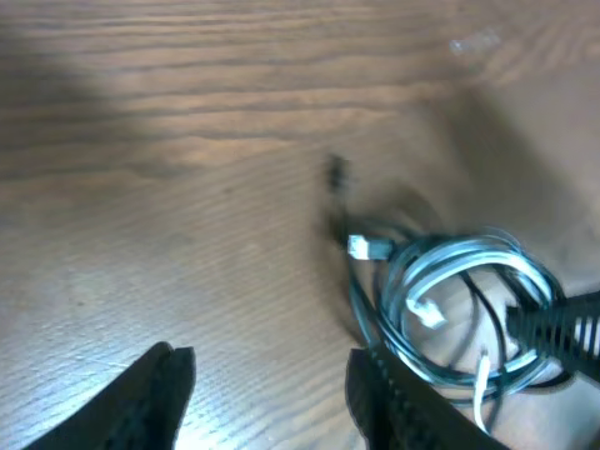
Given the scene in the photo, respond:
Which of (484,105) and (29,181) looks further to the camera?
(484,105)

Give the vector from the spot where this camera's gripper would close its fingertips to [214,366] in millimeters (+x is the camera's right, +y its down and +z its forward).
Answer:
(-40, 45, 128)

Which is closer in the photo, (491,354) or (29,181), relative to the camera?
(29,181)

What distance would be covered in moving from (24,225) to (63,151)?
1.61 inches

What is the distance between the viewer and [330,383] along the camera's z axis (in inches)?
10.40

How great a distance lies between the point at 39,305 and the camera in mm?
180

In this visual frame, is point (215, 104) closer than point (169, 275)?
No

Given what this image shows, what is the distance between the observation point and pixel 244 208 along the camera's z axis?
246 millimetres

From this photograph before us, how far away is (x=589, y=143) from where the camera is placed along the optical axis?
1.681ft

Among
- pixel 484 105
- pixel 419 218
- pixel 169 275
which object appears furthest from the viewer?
pixel 484 105

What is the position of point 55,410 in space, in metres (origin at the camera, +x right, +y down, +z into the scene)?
(-0.113, 0.086, 0.178)

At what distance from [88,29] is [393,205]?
0.760 ft

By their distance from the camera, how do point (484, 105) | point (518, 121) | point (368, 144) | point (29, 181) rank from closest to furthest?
point (29, 181) → point (368, 144) → point (484, 105) → point (518, 121)

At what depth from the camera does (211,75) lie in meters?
0.25

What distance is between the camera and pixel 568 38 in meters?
0.52

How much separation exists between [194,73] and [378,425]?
0.22 m

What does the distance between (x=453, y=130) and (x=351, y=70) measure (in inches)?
4.61

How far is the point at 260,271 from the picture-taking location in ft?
0.81

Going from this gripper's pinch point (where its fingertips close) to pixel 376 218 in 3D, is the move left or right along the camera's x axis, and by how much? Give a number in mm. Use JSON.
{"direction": "right", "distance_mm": 64}

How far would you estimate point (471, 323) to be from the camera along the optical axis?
0.35m

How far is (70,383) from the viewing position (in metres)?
0.18

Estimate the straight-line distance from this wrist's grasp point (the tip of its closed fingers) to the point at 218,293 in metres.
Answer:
0.14

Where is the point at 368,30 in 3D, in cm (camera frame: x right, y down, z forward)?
(5.4, -15.5, 32.7)

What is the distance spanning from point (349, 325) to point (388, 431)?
0.680ft

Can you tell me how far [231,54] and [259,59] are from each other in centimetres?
2.0

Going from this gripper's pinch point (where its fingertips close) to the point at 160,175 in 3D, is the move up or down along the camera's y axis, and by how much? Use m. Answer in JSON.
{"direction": "up", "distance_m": 0.061}

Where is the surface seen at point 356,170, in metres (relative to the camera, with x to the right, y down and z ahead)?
(0.041, -0.040, 0.300)
